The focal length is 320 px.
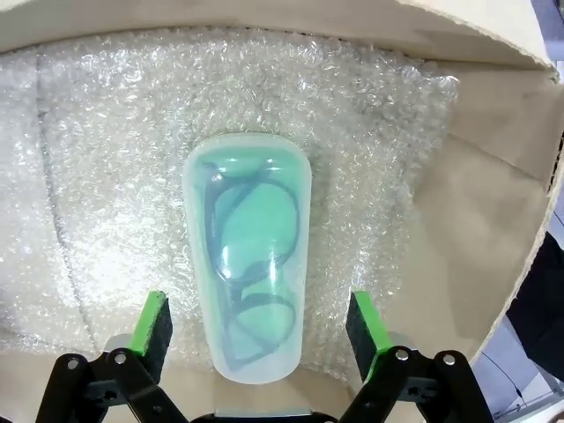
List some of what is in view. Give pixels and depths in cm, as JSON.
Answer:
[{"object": "case", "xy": [248, 256], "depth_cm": 16.5}]

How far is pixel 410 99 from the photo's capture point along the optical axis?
0.480 ft

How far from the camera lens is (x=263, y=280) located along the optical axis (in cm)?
17.2

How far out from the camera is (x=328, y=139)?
164 millimetres

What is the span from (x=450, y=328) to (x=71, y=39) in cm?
23.9

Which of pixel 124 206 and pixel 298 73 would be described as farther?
pixel 124 206

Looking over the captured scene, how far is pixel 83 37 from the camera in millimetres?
122

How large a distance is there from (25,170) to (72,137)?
0.047 m

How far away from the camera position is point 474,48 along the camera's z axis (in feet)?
0.280

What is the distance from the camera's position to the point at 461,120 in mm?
128

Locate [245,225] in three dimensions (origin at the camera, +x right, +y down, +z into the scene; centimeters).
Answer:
(-1.9, 0.4, 15.9)

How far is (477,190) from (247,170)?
0.105m

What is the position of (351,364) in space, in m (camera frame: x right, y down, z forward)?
(0.055, 0.118, 0.234)

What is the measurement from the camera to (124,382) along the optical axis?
76 millimetres

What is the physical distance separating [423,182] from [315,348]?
0.501 feet

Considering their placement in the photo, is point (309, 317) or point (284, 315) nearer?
point (284, 315)

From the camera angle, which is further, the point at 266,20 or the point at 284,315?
the point at 284,315

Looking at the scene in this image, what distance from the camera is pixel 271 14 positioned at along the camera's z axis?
10.1 cm
